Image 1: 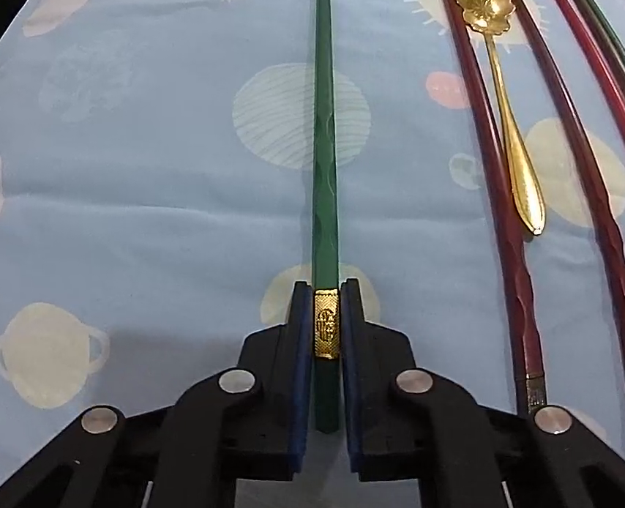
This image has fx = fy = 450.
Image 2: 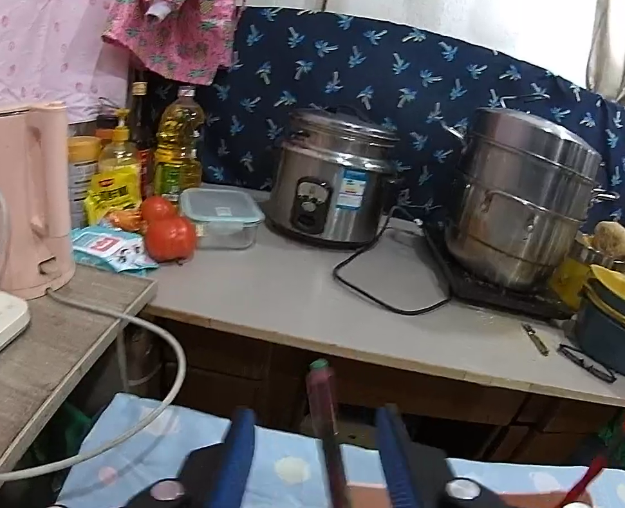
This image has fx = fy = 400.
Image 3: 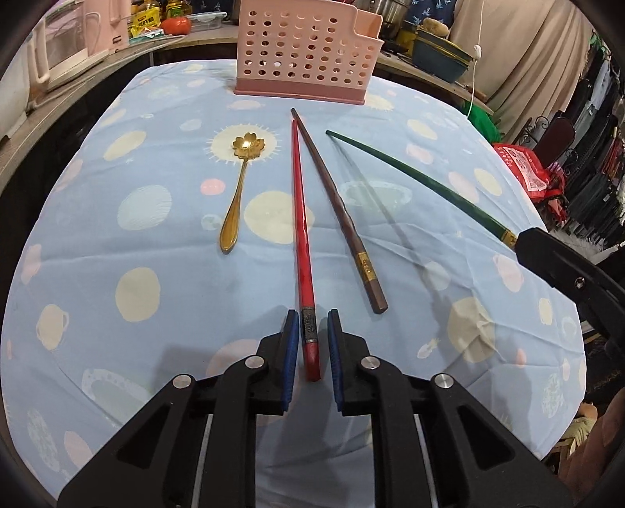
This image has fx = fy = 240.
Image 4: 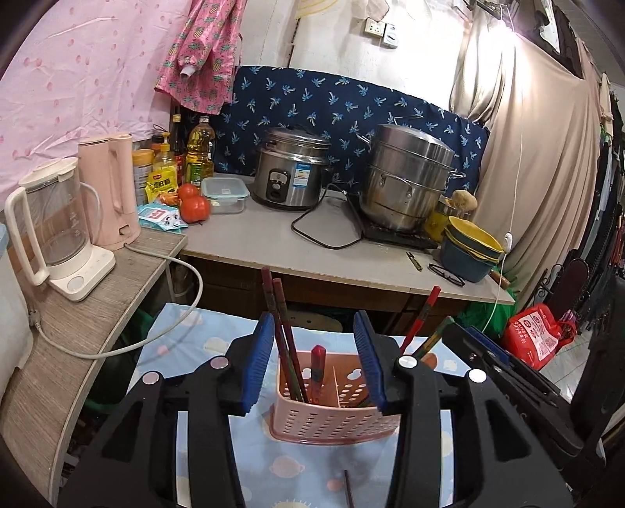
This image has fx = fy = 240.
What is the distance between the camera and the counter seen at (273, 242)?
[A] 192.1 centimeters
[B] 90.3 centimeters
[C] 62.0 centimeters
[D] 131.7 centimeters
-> [C] 62.0 centimeters
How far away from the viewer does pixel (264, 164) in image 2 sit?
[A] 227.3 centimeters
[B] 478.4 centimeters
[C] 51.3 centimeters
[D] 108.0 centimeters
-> [D] 108.0 centimeters
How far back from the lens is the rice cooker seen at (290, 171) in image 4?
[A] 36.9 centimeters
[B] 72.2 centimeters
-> [B] 72.2 centimeters
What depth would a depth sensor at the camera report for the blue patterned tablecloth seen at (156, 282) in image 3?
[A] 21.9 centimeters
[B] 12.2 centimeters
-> [B] 12.2 centimeters
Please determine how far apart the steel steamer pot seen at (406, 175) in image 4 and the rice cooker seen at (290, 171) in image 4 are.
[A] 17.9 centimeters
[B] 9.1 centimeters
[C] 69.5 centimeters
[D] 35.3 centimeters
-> [D] 35.3 centimeters
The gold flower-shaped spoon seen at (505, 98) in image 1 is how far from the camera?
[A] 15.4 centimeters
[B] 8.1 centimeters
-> [A] 15.4 centimeters
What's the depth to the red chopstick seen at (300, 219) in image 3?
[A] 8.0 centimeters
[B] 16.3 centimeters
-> [B] 16.3 centimeters
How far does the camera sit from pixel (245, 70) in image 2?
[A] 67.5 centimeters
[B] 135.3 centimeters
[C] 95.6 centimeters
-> [C] 95.6 centimeters
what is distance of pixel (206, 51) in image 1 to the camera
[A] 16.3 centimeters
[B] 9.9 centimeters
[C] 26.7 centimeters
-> [A] 16.3 centimeters
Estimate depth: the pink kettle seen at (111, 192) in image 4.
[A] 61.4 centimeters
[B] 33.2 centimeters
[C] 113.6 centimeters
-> [B] 33.2 centimeters
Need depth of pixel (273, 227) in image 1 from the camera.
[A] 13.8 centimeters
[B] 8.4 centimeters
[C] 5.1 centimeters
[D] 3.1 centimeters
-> [A] 13.8 centimeters
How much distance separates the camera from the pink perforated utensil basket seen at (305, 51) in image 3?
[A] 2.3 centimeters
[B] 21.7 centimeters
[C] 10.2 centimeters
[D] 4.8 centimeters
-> [B] 21.7 centimeters
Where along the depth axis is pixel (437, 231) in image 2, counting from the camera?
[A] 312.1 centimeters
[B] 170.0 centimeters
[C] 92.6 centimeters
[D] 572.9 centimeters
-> [C] 92.6 centimeters
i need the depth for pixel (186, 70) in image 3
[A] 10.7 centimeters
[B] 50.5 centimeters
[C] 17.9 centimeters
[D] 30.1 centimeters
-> [D] 30.1 centimeters
